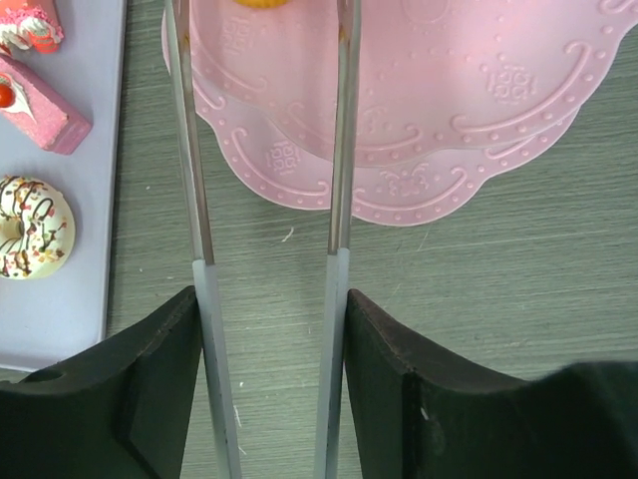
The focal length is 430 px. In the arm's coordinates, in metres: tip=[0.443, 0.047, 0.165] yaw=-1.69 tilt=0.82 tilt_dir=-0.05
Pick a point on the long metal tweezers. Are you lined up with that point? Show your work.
Long metal tweezers: pixel (335, 281)
Where the gripper would land if lowered straight down: (289, 260)
Offset right in the image ≈ 0.022 m
Offset up in the image ≈ 0.008 m (as if seen from straight overhead; perspective puts the point's pixel below the landing spot)
Image right, in the arm's axes = (cos(yaw), sin(yaw)) = (cos(-1.69), sin(-1.69)) = (-0.119, -0.993)
Image up, in the arm's axes = (-sin(yaw), cos(yaw)) = (0.993, -0.119)
Move = offset right × image right + offset up × image up = 0.022 × (-0.119, -0.993) + 0.008 × (0.993, -0.119) = (0.005, -0.023) m
New position = tip + move = (0.443, 0.047) + (0.005, -0.023) = (0.448, 0.024) m
Distance to move = √(0.005² + (-0.023)²) = 0.024 m
Lined up (within 0.02 m)? 0.024 ≥ 0.02, so no
